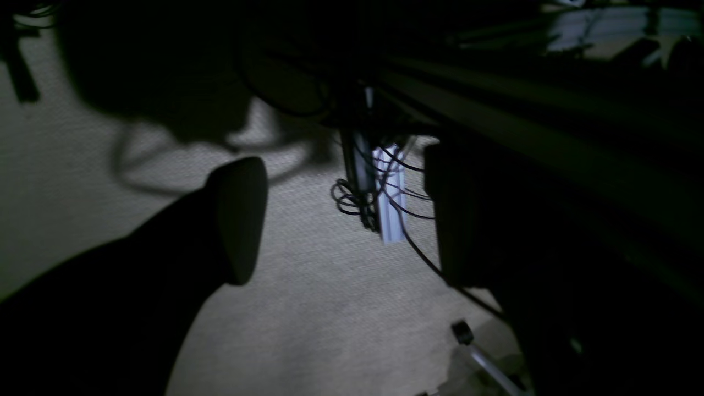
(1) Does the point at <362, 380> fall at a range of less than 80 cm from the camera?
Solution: No.
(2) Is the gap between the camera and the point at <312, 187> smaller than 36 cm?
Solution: No.
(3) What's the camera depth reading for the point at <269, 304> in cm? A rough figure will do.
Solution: 80 cm.
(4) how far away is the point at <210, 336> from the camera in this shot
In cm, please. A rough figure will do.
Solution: 81 cm.
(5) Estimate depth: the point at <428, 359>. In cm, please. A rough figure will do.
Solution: 102 cm.
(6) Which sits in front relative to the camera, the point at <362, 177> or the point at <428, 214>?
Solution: The point at <362, 177>.
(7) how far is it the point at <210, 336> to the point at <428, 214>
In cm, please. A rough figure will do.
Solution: 67 cm.
